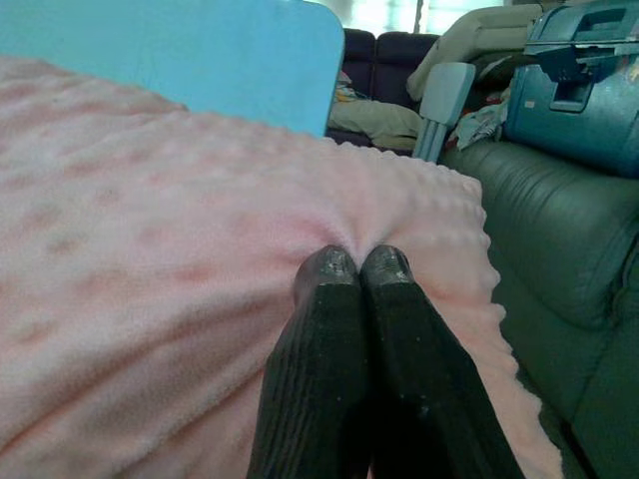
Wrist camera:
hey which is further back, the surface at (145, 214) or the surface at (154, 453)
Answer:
the surface at (145, 214)
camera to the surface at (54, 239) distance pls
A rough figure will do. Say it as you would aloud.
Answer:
eleven centimetres
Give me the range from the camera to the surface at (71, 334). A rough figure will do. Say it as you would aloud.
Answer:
nine centimetres
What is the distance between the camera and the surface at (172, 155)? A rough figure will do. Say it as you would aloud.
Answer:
seventeen centimetres
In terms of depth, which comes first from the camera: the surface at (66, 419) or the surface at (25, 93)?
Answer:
the surface at (66, 419)
